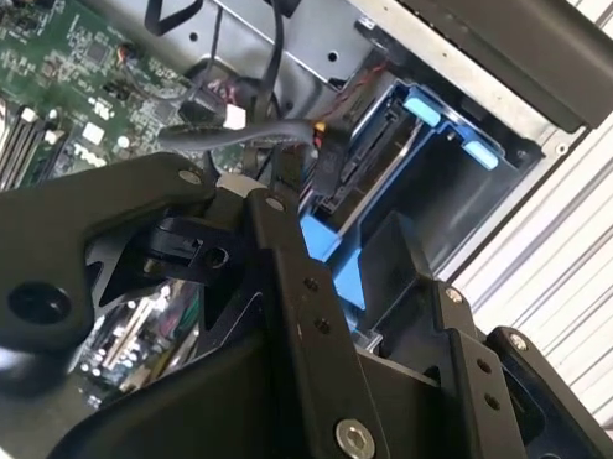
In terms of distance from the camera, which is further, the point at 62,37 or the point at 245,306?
the point at 62,37

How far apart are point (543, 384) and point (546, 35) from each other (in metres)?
0.134

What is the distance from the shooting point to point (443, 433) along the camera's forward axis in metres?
0.082

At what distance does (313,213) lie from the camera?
0.230 metres

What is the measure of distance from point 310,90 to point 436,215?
13.8cm

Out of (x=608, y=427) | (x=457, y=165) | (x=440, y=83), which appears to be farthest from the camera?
(x=608, y=427)

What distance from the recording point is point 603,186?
1.198 feet

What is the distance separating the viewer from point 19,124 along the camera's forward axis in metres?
0.358

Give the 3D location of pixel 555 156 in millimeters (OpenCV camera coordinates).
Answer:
(100, -29, 193)

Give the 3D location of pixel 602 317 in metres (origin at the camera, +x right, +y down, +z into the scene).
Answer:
(0.249, 0.074, 0.401)

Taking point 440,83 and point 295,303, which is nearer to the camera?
point 295,303

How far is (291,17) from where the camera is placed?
0.248 m

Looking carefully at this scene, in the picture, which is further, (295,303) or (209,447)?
(295,303)

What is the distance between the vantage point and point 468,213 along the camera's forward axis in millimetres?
241

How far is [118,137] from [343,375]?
33.3 centimetres

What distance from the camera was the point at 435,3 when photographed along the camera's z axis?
177 mm

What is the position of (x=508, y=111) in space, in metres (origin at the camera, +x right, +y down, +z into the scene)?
(0.079, -0.046, 0.188)

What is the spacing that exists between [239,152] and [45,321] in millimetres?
299

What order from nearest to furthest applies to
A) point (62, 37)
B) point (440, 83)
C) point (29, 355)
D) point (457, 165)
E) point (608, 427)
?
point (29, 355)
point (440, 83)
point (457, 165)
point (62, 37)
point (608, 427)

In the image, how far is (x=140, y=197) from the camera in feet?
0.314

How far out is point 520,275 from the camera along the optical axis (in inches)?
15.65

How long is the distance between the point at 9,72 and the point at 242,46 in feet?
0.548

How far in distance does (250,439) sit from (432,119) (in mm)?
165
